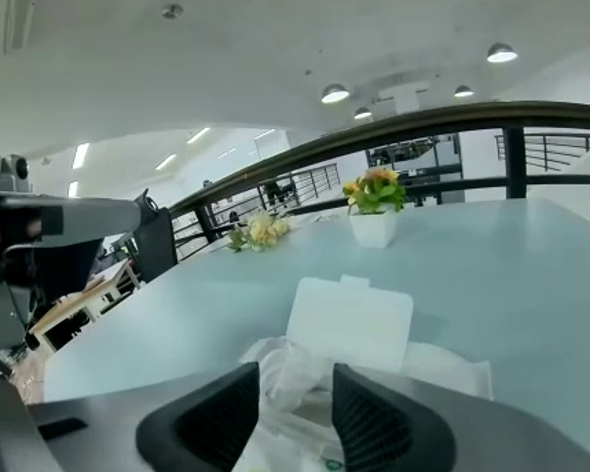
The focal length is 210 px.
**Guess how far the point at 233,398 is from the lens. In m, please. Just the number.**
0.069

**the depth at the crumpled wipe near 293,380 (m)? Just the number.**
0.111

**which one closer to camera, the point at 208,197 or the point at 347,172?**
point at 208,197

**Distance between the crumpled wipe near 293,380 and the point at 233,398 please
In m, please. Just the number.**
0.054

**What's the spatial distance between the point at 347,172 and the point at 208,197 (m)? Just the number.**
6.105

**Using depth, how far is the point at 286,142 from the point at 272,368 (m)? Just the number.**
5.906

